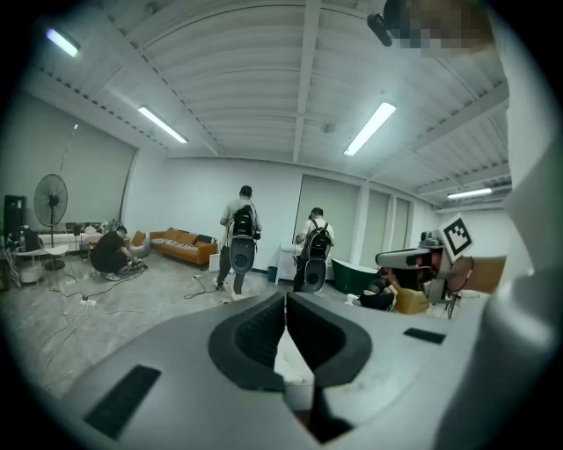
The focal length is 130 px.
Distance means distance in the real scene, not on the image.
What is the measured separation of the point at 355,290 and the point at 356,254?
96.4cm

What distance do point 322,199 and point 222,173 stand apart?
8.726 feet

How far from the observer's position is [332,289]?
2713mm

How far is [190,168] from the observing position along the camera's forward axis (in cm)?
314.6

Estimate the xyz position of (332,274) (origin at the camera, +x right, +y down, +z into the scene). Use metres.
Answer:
(1.233, 1.227, 3.078)

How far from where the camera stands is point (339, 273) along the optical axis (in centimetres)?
273.8

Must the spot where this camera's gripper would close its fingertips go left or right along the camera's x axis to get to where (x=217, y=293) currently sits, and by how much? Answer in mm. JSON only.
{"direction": "left", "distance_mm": 1063}

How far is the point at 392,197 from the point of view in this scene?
3.042 m

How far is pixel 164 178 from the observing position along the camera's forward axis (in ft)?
10.240

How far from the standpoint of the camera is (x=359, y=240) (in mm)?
3062

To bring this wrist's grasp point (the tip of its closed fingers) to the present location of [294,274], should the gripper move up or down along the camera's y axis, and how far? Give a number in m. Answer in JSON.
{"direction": "down", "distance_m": 0.970}

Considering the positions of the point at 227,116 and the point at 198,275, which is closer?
the point at 227,116

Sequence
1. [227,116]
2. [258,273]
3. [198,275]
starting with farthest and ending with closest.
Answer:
[258,273], [198,275], [227,116]

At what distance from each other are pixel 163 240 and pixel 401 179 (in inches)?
246.35

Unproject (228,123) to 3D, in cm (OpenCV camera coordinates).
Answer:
(-102.8, -191.1, 201.4)

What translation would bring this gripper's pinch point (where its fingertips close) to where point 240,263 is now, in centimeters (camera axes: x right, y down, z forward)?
(-56.5, 44.1, 154.1)

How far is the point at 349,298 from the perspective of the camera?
58.0 cm

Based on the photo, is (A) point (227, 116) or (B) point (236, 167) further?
(B) point (236, 167)

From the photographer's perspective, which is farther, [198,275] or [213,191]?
[213,191]

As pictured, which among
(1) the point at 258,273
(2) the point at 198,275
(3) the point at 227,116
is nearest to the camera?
(3) the point at 227,116

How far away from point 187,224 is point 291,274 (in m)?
2.984

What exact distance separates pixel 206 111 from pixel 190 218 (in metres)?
2.593

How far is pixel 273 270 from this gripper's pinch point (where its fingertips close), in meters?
2.765

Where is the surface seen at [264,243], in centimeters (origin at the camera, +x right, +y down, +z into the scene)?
(-45.3, 42.0, 312.4)

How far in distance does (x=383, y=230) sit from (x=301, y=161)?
287.1 cm

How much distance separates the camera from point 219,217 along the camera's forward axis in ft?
10.284

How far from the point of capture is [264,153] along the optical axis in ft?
9.754
